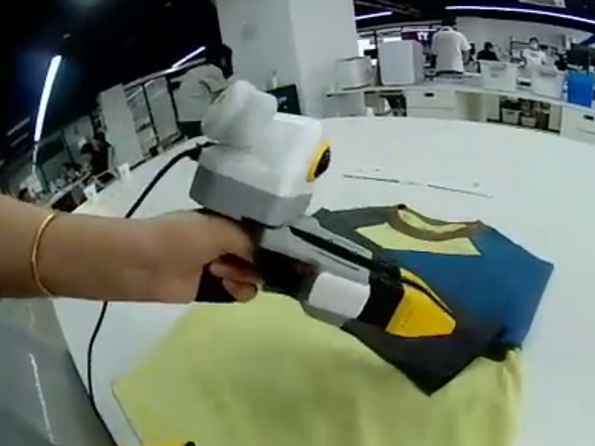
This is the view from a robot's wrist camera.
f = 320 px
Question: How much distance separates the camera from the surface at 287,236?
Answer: 6.9 in.

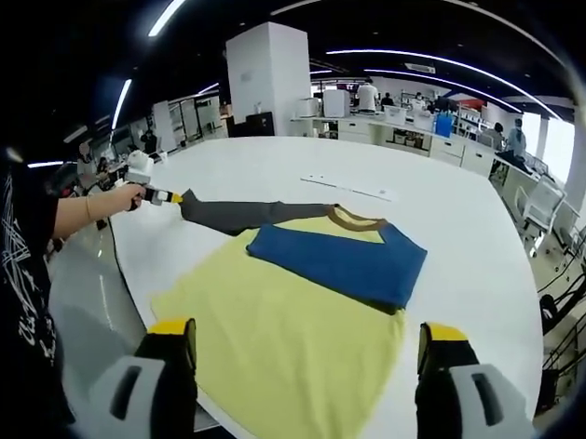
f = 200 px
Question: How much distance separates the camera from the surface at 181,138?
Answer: 205.2 in.

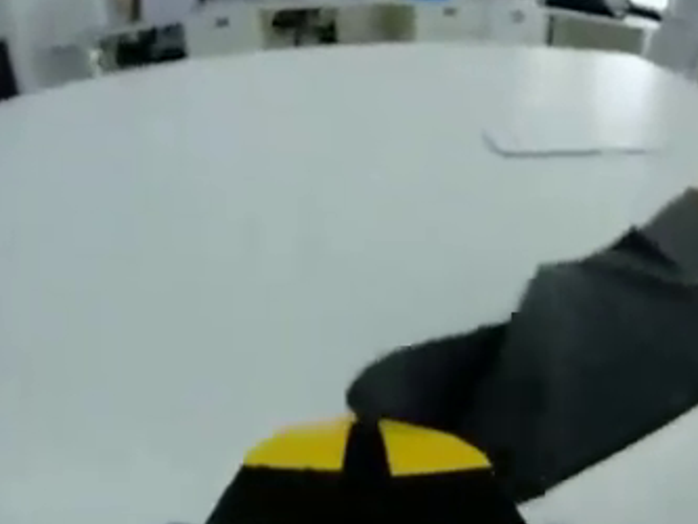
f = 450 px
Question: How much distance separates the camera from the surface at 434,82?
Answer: 25.1 in.

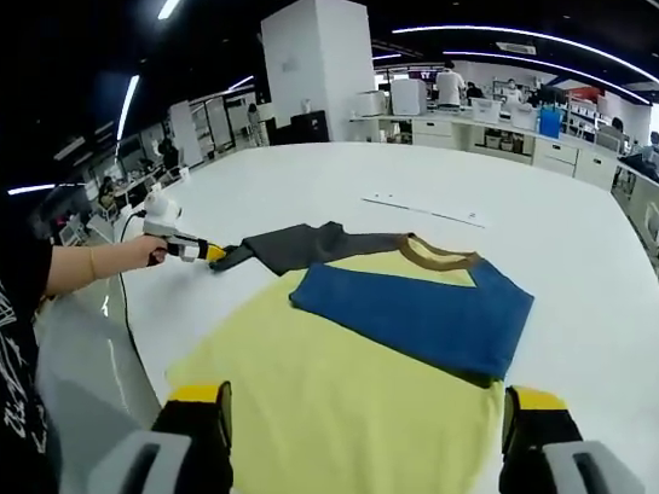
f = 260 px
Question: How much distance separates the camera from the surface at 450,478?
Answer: 4.9 in.

